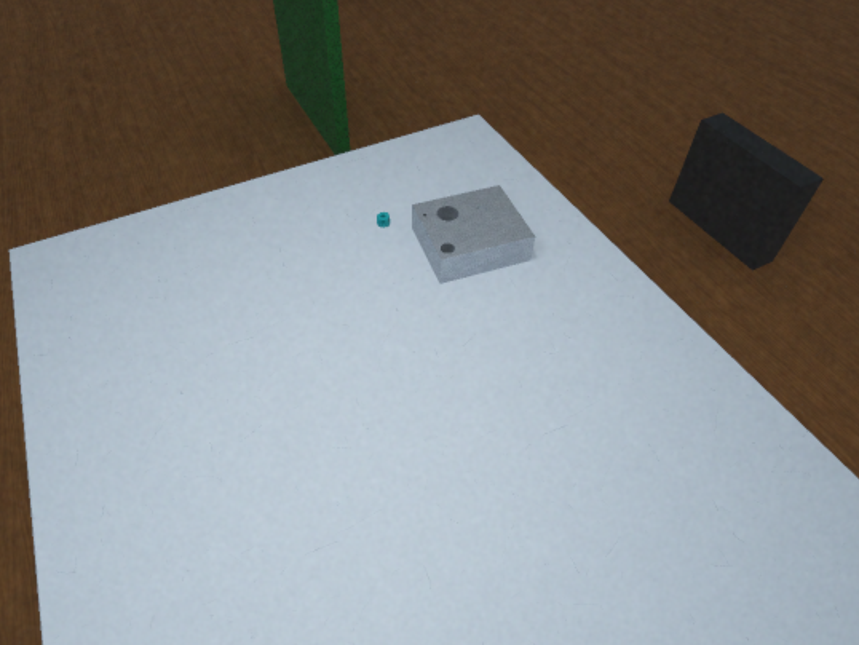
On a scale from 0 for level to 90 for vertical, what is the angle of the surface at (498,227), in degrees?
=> 0
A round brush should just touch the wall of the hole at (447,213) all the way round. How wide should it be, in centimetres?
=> 4.0
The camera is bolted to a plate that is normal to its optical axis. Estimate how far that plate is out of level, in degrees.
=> 38
